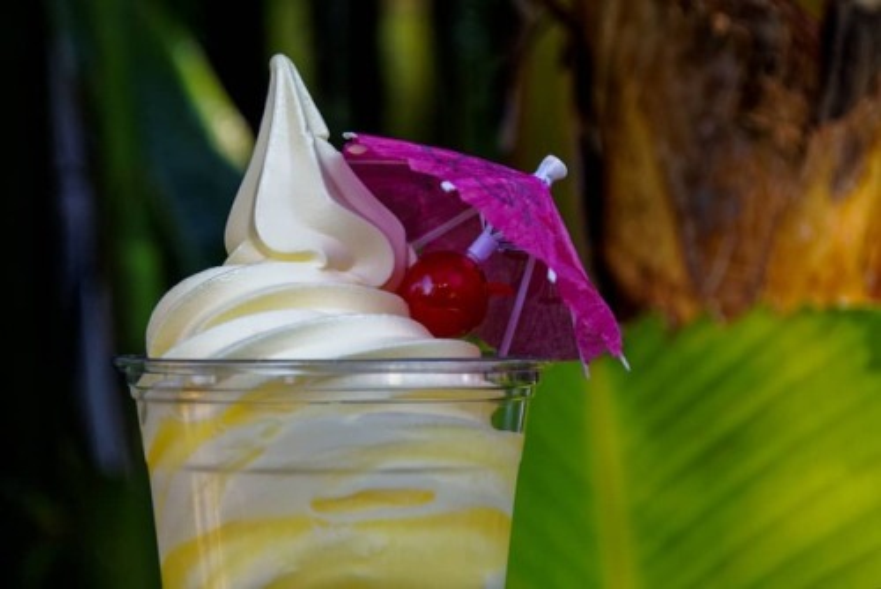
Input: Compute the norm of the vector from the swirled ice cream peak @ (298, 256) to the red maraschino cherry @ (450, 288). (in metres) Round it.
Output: Somewhere around 0.04 meters.
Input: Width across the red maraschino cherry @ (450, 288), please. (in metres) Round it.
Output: About 0.02 meters across.
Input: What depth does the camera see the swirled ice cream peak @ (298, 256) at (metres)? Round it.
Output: 0.51 meters or so.
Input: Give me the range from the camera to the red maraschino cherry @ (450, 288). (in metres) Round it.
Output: 0.50 meters.
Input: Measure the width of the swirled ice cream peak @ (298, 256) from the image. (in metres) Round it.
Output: Roughly 0.07 meters.
